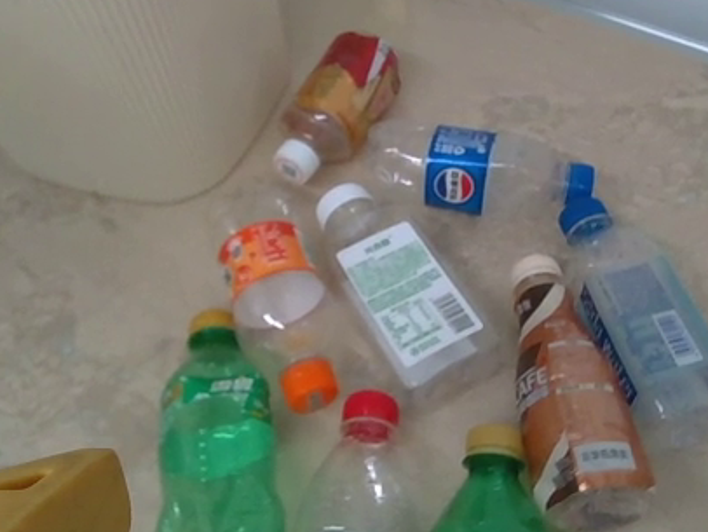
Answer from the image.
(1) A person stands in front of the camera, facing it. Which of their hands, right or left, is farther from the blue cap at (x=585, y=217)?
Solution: right
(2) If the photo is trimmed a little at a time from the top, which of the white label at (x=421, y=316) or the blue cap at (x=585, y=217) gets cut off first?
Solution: the blue cap
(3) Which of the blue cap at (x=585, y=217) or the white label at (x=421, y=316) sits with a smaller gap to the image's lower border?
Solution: the white label
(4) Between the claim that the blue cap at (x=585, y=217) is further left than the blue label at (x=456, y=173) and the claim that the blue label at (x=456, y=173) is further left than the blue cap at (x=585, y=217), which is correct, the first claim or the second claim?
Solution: the second claim
